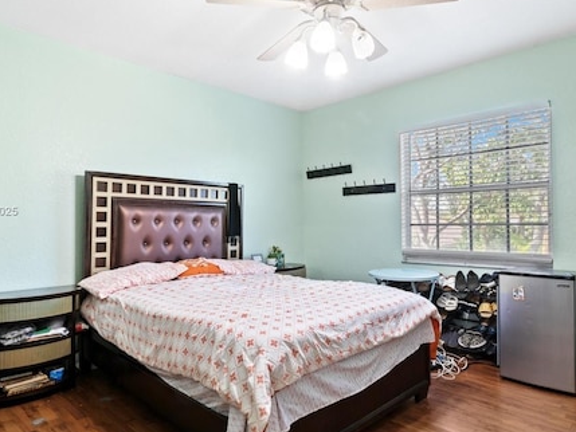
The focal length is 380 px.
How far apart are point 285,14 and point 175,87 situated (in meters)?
1.60

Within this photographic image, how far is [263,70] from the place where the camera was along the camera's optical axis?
3719mm

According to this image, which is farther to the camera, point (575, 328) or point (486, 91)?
point (486, 91)

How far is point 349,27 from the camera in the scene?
2.26m

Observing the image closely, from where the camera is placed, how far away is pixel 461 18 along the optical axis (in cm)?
277

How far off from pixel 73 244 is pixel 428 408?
2.96 meters

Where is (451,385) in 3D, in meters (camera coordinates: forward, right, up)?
(2.93, 1.23, -1.28)

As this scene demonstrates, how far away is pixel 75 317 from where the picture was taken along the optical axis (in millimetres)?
2807

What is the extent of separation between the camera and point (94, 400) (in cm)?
261

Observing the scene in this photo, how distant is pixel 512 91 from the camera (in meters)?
3.44

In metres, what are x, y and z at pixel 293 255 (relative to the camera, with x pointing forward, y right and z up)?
(5.00, 0.06, -0.52)

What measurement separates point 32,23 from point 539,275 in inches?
166

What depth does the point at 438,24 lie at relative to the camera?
287 cm

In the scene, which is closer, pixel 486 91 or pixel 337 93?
pixel 486 91

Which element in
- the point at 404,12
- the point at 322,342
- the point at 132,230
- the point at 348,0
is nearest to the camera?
the point at 322,342

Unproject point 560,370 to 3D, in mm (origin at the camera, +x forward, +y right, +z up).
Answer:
(2795, 1941, -1107)

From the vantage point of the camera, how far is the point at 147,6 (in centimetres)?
255

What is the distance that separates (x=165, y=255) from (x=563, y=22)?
373 cm

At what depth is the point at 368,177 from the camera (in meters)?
4.43

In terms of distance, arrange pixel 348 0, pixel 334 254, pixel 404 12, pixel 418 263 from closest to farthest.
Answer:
1. pixel 348 0
2. pixel 404 12
3. pixel 418 263
4. pixel 334 254

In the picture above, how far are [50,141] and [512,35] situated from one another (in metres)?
3.80

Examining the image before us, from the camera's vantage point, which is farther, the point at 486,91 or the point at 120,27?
the point at 486,91

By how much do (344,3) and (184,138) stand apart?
2.23 meters
